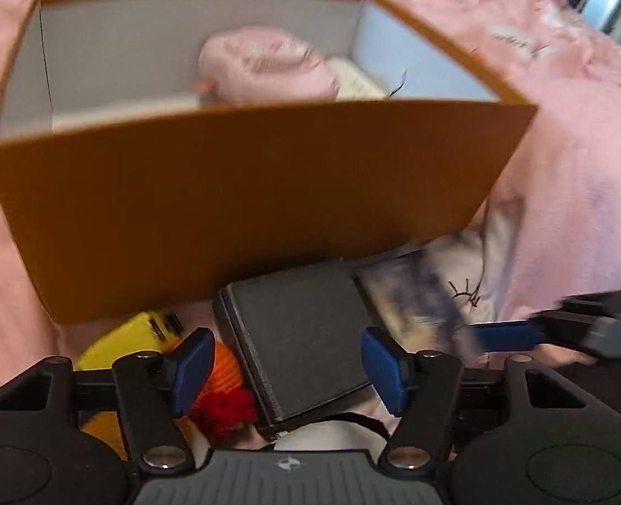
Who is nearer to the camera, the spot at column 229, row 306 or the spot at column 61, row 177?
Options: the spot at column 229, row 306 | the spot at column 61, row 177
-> the spot at column 61, row 177
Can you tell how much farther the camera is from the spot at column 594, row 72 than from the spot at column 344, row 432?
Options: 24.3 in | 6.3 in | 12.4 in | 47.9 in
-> 12.4 in
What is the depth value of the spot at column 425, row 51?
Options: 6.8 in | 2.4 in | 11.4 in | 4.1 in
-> 11.4 in
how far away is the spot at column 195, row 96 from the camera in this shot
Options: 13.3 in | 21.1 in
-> 13.3 in
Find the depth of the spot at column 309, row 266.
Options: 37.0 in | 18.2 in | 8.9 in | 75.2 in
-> 8.9 in
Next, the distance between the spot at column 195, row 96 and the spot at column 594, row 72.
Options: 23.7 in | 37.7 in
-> 23.7 in
